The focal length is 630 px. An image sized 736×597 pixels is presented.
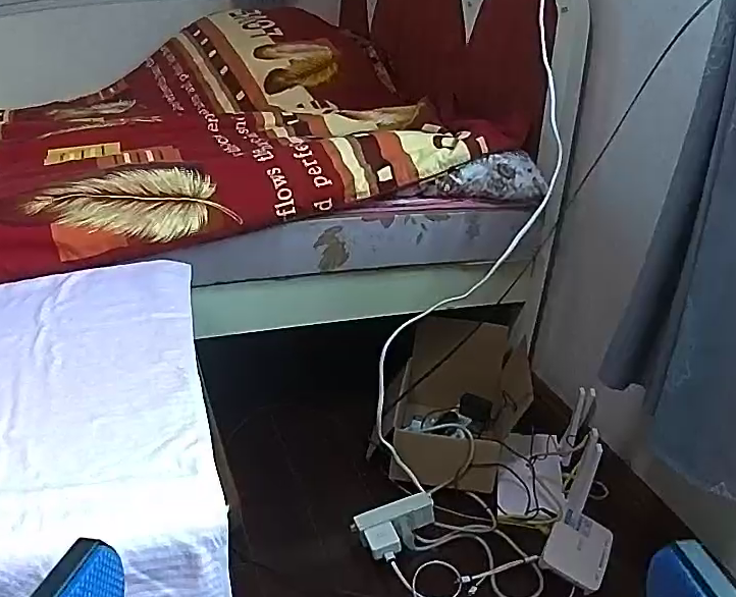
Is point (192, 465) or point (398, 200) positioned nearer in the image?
point (192, 465)

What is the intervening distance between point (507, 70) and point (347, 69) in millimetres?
583

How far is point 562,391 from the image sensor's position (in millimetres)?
1248

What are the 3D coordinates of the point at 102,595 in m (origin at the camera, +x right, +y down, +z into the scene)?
(-0.048, 0.052, 0.095)

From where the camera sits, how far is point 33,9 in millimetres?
1848

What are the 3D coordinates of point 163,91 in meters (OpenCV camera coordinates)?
(-0.617, -0.639, 1.760)

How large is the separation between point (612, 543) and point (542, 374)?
16.76 inches

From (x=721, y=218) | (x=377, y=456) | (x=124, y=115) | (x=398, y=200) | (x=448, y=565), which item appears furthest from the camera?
(x=124, y=115)

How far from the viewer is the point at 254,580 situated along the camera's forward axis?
0.885 m

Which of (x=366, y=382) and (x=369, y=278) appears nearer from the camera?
(x=369, y=278)

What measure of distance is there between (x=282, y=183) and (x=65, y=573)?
36.35 inches

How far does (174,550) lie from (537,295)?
3.258 ft

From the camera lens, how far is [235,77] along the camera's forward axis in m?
1.638

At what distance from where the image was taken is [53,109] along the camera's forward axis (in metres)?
1.744

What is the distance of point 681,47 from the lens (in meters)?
0.860

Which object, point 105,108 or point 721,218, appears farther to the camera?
point 105,108

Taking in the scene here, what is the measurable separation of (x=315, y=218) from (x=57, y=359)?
49.5cm

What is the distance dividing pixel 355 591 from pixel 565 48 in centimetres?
101.2

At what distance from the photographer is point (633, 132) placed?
3.252 feet

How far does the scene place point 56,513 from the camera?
42.4cm

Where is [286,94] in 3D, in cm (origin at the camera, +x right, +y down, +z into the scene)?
(-21.6, -54.8, 160.0)

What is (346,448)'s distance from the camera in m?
1.195

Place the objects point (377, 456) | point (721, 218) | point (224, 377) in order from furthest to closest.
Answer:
point (224, 377) > point (377, 456) > point (721, 218)
